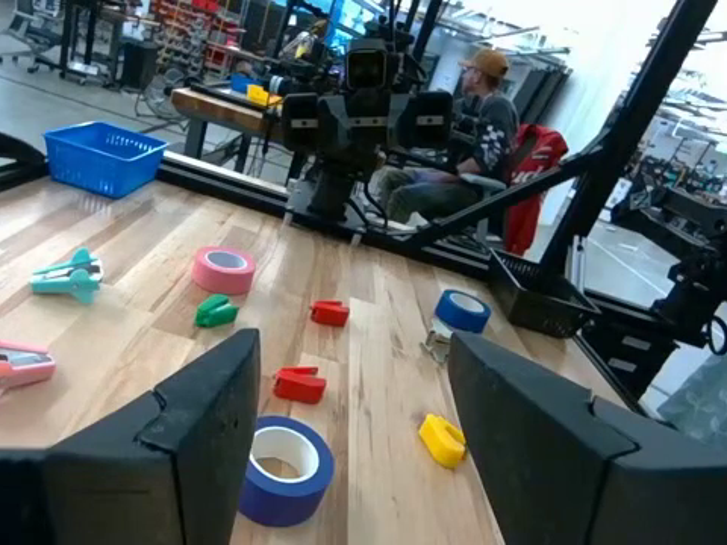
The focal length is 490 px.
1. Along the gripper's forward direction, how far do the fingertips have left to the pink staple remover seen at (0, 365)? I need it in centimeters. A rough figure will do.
Around 17 centimeters forward.
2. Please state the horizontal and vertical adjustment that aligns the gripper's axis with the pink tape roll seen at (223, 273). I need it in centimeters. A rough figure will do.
To line the gripper up with the pink tape roll seen at (223, 273) in its own frame, it should move 10 centimeters to the left and 11 centimeters down.
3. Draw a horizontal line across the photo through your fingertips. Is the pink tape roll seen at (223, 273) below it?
No.
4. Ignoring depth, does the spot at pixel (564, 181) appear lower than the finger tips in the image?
No.
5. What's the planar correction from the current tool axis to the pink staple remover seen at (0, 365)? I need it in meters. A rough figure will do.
Aligning the claw with the pink staple remover seen at (0, 365) in the gripper frame takes 0.21 meters to the left and 0.10 meters down.
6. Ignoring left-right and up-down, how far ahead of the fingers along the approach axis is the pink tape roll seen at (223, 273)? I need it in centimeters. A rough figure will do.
37 centimeters or so.
